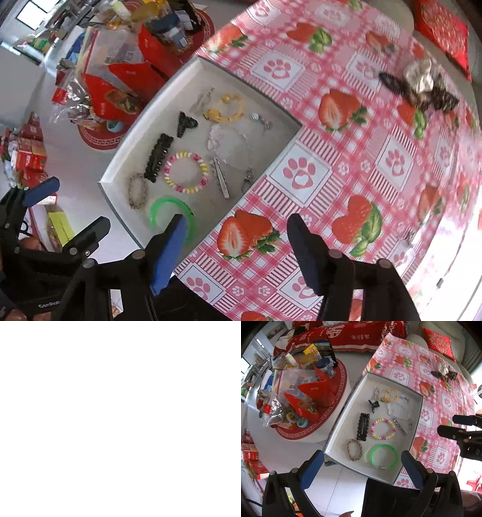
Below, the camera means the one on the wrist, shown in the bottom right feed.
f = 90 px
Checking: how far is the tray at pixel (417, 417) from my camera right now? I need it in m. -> Close to 0.247 m.
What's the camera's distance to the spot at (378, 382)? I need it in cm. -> That's 29.6 cm.
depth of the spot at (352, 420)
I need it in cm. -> About 27.2 cm.
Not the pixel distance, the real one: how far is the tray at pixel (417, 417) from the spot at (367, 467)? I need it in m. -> I'd say 0.208 m.
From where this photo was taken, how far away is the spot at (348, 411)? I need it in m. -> I'd say 0.276 m.
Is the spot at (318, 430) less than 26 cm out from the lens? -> nope
